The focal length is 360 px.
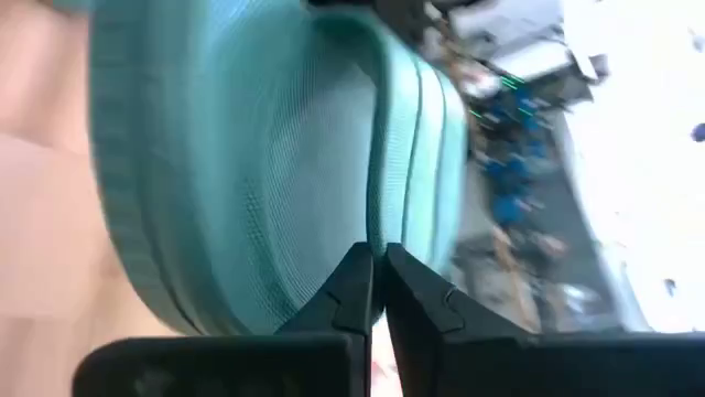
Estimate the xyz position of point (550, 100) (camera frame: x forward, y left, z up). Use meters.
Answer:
(3.743, -2.096, 0.991)

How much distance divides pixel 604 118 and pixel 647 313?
1.902m

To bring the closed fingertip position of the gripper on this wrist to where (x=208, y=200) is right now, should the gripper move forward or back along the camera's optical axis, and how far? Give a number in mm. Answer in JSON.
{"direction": "back", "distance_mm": 19}

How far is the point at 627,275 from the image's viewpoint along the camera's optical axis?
3.402 meters

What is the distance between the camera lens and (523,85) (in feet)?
12.492

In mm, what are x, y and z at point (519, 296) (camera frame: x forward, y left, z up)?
(2686, -1269, -755)

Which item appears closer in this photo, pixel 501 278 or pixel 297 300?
pixel 297 300

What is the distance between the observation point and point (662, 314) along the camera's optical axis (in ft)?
10.737

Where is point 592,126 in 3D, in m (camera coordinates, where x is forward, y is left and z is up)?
(3.596, -2.441, 0.698)

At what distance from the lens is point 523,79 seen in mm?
3812

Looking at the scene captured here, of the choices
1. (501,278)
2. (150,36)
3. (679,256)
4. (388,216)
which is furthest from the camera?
(679,256)

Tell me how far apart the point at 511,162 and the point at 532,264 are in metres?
1.100

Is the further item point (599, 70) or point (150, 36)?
point (599, 70)

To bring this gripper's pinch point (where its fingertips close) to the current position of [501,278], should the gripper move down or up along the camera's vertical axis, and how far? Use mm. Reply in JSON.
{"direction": "down", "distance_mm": 635}

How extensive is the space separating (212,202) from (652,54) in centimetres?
468.6

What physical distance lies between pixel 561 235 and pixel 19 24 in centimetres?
407.1

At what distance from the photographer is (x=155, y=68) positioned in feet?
0.264

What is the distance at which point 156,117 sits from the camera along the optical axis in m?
0.081

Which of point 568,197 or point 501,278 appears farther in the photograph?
point 568,197

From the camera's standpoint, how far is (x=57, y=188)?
27.9 centimetres

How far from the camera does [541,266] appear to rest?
3219mm

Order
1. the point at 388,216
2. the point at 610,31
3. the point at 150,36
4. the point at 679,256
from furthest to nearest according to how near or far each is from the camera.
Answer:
1. the point at 610,31
2. the point at 679,256
3. the point at 388,216
4. the point at 150,36

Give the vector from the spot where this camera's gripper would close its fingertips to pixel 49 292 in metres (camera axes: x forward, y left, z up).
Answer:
(0.146, 0.227, -0.051)

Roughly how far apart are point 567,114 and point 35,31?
426.4 centimetres

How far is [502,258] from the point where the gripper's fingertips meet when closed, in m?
2.991

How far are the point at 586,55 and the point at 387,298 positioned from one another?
178.50 inches

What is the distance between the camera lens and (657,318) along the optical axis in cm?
328.4
